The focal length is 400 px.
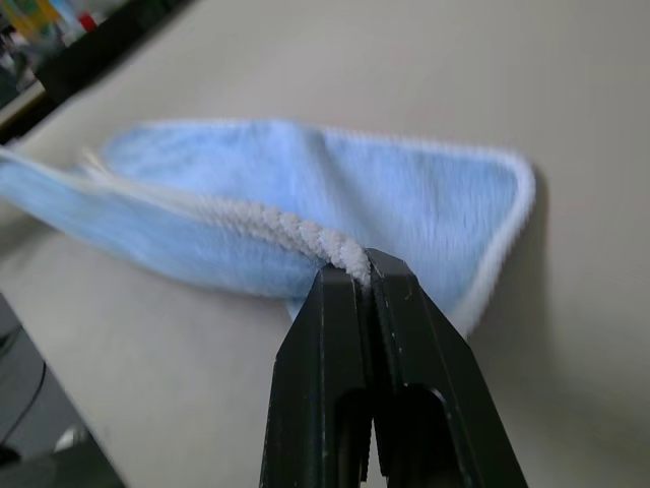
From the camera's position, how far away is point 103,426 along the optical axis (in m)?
0.23

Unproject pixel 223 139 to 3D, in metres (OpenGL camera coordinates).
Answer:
(-0.073, 0.079, -0.303)

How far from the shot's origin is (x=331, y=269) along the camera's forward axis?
0.272 feet

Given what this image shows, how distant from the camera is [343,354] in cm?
6.2

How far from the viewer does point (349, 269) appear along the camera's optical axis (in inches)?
3.32

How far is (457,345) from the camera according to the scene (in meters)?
0.07

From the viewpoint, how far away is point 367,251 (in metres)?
0.09

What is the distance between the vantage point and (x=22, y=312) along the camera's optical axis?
1.124 feet

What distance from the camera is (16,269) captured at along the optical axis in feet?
1.29

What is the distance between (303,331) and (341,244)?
0.099 feet

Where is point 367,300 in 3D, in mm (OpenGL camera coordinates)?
(9, -11, -77)

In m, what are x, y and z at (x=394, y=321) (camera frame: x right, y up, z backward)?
(0.012, -0.013, -0.066)

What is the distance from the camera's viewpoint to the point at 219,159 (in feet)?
0.95

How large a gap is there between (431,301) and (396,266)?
0.44 inches
